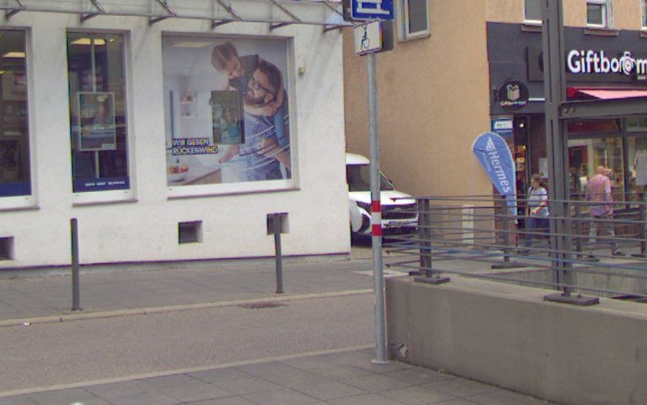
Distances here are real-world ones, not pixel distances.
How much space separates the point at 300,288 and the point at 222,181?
11.4ft

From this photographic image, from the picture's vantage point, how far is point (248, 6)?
44.9ft

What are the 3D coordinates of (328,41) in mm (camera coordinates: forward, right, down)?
(14702, 82, -2765)

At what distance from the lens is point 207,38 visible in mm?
13453

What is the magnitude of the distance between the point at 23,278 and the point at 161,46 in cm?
423

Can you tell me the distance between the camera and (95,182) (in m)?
12.3

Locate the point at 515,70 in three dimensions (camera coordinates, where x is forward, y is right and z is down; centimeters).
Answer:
(1771, 395, -266)

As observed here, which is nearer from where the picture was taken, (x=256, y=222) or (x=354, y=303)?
(x=354, y=303)

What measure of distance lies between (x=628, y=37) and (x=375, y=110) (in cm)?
600

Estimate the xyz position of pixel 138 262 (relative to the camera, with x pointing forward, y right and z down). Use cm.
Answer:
(1272, -290, 92)

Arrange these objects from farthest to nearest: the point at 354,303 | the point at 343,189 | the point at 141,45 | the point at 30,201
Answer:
the point at 343,189
the point at 141,45
the point at 30,201
the point at 354,303

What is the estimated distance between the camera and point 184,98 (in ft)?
43.4

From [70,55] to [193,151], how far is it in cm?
334

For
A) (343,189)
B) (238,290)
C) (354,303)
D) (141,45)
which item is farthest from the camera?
(343,189)

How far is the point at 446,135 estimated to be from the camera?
18.2 metres

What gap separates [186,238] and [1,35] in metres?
4.37

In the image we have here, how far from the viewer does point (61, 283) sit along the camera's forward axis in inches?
420

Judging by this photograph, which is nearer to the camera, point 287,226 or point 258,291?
point 258,291

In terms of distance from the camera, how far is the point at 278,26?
46.2ft

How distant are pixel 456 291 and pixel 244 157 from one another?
27.2 feet

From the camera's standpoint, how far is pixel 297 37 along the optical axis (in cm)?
1434

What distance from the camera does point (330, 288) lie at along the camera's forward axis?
11.0m

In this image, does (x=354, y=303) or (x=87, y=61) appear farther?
(x=87, y=61)
